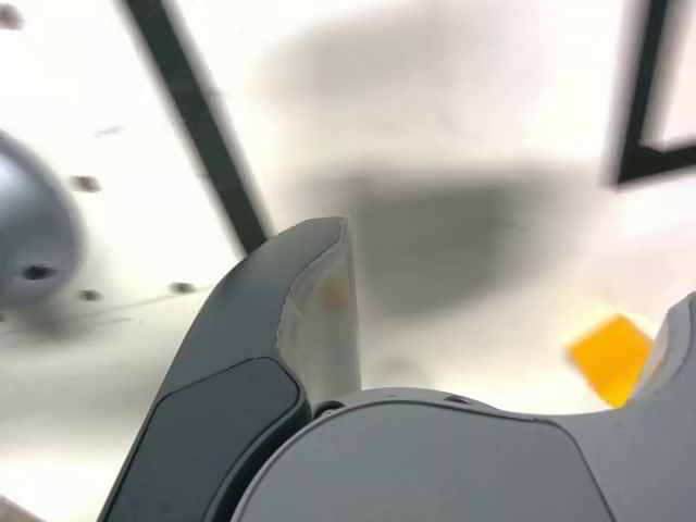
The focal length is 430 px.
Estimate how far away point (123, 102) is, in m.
0.173
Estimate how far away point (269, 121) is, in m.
0.181
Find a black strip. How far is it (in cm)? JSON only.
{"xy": [153, 22], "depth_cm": 15.7}
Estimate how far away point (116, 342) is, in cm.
25.4
